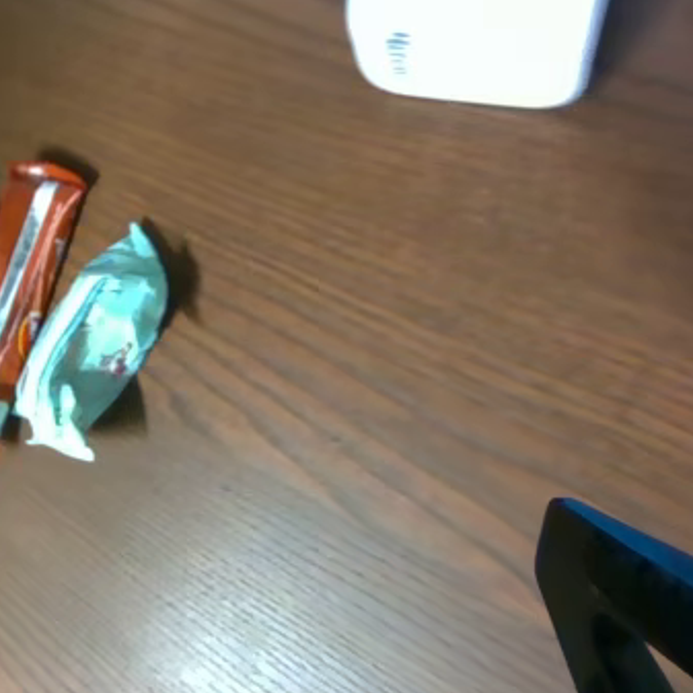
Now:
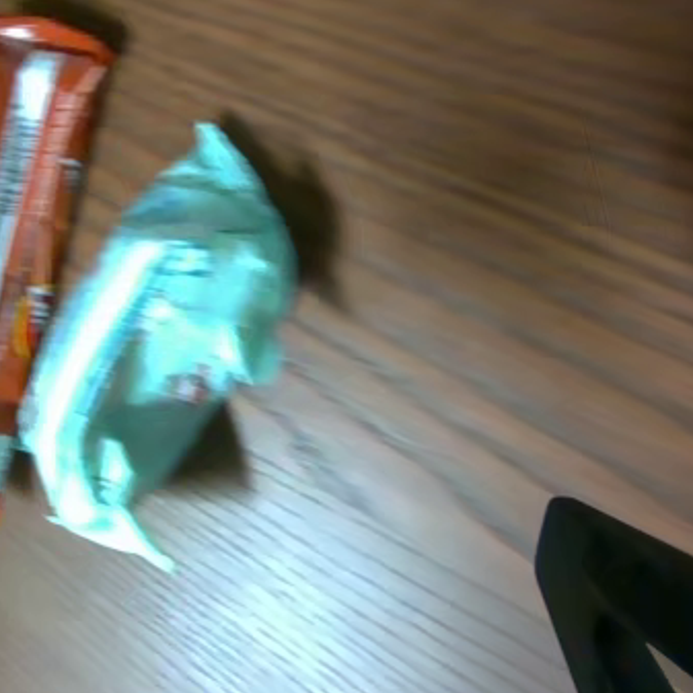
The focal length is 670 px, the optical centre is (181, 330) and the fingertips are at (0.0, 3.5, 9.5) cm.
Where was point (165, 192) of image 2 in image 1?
[107, 256]
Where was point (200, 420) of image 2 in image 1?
[120, 386]
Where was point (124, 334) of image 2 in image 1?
[78, 325]
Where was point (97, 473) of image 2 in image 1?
[57, 405]
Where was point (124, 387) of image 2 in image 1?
[77, 359]
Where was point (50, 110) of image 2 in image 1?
[51, 212]
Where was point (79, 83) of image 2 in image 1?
[69, 199]
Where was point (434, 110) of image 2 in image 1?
[244, 220]
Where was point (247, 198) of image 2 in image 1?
[149, 260]
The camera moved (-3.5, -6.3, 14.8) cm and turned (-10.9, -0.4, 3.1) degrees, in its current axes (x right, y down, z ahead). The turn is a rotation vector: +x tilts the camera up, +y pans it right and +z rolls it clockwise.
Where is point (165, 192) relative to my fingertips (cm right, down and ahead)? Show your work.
Match in image 1: (107, 256)
Lens distortion: small
Without the rotation = (107, 256) rotated by (10.9, 0.4, -3.1) degrees = (101, 127)
Parallax in y = 127 - 192 = -65 px
Pixels from centre = 127 - 330 = -203 px
Depth = (focal length · move down - pixels from centre · move ahead) / parallax = (670 · (-6.3) - (-203) · 14.8) / (-65) = (-4221 - (-3004.4)) / (-65) = -1216.6 / (-65) = 18.7 cm
Right of the camera = (x - centre x) · depth / focal length = (165 - 181) · 18.7 / 670 = -0.4 cm
Down from the camera = (y - centre y) · depth / focal length = (192 - 330) · 18.7 / 670 = -3.9 cm
Offset = (right, down, depth) - fingertips = (-0.4, -3.9, 18.7) - (0.0, 3.5, 9.5) = (-0.4, -7.4, 9.2) cm
Between the fingers? no
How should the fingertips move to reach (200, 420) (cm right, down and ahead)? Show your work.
Match in image 1: (120, 386)
Lens distortion: small
Without the rotation = (120, 386) rotated by (10.9, 0.4, -3.1) degrees = (124, 261)
Parallax in y = 261 - 420 = -159 px
Pixels from centre = 261 - 330 = -69 px
Depth = (focal length · move down - pixels from centre · move ahead) / parallax = (670 · (-6.3) - (-69) · 14.8) / (-159) = (-4221 - (-1021.2)) / (-159) = -3199.8 / (-159) = 20.1 cm
Right of the camera = (x - centre x) · depth / focal length = (200 - 181) · 20.1 / 670 = 0.6 cm
Down from the camera = (y - centre y) · depth / focal length = (420 - 330) · 20.1 / 670 = 2.7 cm
Offset = (right, down, depth) - fingertips = (0.6, 2.7, 20.1) - (0.0, 3.5, 9.5) = (0.6, -0.8, 10.6) cm
Between the fingers? no
